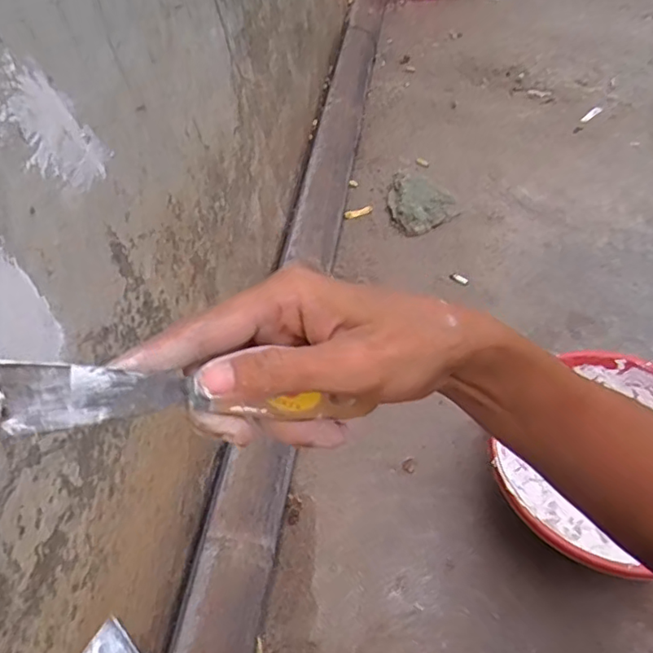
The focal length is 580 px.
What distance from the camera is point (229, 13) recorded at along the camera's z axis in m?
0.663

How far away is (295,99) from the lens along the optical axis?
0.988m

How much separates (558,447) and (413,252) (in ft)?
2.325

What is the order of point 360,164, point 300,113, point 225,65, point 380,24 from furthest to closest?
1. point 380,24
2. point 360,164
3. point 300,113
4. point 225,65

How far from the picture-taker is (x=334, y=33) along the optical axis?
1299mm

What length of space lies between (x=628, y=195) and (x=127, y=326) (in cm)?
88.2

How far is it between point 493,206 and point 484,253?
10.6 centimetres

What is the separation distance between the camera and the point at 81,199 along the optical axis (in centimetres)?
41.0

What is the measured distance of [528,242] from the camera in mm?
991

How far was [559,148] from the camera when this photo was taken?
1.134 meters

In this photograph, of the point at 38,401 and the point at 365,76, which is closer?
the point at 38,401

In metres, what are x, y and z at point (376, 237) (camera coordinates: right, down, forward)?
(0.089, -0.158, 1.025)

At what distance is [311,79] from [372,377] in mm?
1001

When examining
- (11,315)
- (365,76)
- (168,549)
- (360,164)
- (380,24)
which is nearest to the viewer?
(11,315)

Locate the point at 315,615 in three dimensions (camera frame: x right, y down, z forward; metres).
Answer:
(-0.012, 0.324, 0.648)

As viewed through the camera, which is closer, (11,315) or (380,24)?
(11,315)

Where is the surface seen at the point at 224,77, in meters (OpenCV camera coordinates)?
(-0.117, -0.284, 0.663)

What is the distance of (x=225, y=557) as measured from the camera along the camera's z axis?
617 millimetres

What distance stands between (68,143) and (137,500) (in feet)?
0.985

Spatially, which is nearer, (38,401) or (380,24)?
(38,401)

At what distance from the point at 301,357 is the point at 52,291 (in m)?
0.242

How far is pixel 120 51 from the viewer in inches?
17.65

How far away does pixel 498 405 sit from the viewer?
0.284 metres
